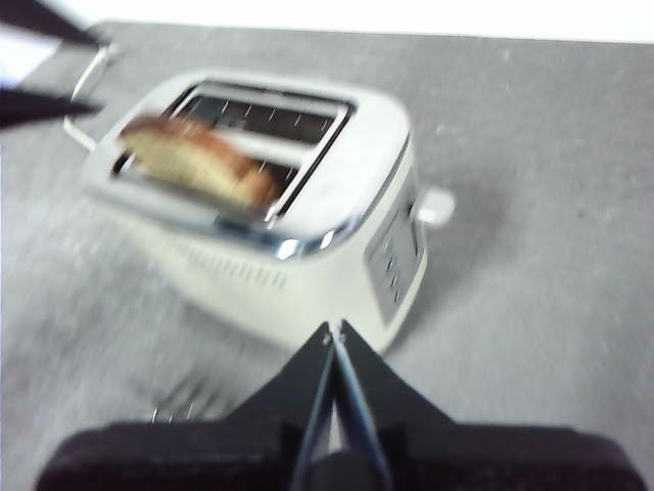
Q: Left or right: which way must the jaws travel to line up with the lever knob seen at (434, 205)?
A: right
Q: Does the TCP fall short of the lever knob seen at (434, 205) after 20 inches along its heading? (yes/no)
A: No
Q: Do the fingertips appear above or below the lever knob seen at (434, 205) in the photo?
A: Below
